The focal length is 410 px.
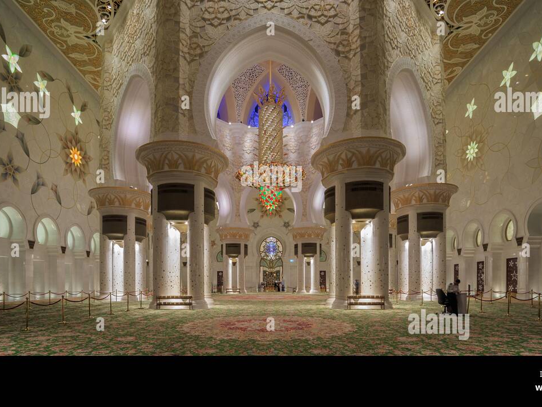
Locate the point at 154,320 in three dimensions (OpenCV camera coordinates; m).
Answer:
(-1.93, 1.93, 6.87)

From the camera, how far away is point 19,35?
12850 mm

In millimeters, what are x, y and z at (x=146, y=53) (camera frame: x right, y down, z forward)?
(-3085, -3714, 10300)

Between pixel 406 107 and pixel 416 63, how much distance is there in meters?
1.30

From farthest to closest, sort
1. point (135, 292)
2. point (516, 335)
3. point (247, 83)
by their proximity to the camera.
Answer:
point (247, 83)
point (135, 292)
point (516, 335)

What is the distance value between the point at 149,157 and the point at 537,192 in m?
10.6

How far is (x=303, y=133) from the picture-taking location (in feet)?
64.8

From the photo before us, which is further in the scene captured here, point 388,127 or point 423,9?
point 423,9

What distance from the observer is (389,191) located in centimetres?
897

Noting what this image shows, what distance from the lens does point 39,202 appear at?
538 inches

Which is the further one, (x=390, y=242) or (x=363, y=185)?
(x=390, y=242)

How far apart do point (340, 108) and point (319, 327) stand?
5.10 meters

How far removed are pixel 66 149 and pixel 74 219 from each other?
2.68 metres

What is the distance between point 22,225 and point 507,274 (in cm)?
1540

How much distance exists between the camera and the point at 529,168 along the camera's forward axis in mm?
12189

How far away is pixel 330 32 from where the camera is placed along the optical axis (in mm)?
9694

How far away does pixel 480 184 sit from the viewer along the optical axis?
14.8m

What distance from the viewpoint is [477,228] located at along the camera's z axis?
15.3m

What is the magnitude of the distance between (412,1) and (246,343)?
36.1ft

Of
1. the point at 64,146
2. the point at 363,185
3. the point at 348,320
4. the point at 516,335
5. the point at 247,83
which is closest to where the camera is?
the point at 516,335

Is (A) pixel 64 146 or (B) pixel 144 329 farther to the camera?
(A) pixel 64 146

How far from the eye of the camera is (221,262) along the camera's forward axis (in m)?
23.8

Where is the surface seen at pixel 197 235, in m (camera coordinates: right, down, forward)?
(-1.58, 0.68, 8.96)
